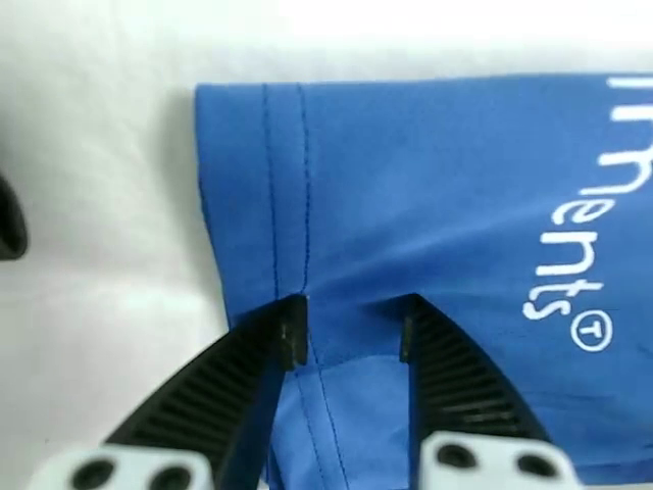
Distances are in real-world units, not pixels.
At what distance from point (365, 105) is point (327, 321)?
0.06 metres

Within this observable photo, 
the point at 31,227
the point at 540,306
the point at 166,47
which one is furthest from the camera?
the point at 540,306

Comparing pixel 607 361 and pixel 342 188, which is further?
pixel 607 361

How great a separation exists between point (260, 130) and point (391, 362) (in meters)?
0.08

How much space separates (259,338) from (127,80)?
0.06 meters

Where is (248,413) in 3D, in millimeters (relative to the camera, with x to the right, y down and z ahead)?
(-15, 33, 90)

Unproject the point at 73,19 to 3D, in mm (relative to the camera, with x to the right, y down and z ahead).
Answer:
(-48, -43, 87)

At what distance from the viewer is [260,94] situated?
9.8 cm

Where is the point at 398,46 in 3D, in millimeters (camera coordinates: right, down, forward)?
(15, -40, 94)

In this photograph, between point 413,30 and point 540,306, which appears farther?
point 540,306

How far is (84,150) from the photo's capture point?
102 mm

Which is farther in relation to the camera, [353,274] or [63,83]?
[353,274]

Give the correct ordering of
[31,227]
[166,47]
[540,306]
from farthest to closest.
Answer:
[540,306] > [31,227] > [166,47]

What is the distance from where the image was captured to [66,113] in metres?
0.10

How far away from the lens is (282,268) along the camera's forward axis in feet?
0.40

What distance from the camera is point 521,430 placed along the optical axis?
81 millimetres

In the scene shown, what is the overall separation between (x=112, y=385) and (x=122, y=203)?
0.07 metres

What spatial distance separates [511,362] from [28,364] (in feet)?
0.49

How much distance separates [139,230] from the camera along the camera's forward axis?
0.377 feet

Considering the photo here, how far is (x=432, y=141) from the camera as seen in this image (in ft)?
0.35

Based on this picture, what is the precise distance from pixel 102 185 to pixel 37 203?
0.02 metres

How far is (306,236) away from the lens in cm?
11.7

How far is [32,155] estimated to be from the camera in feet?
0.34
